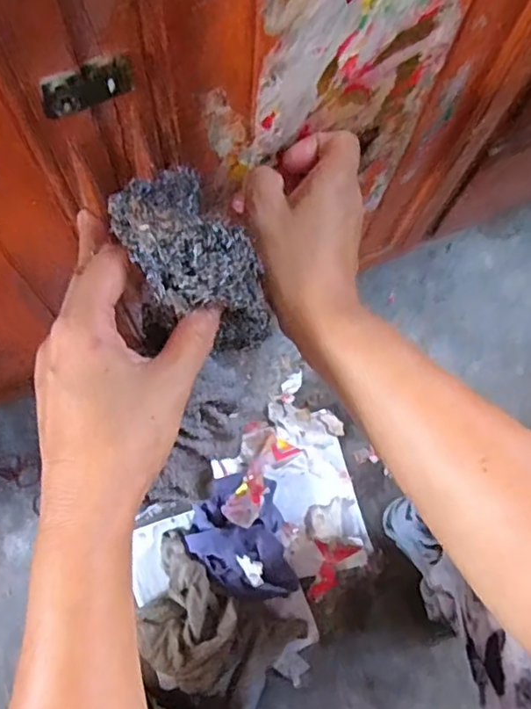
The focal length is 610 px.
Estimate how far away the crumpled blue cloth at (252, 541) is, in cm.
78.4
